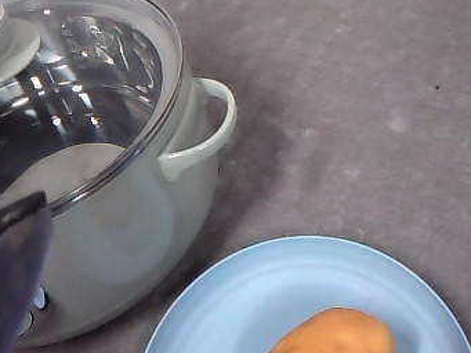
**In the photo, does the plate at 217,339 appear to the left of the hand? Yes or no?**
yes

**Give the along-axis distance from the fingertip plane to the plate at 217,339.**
roughly 0.203 metres

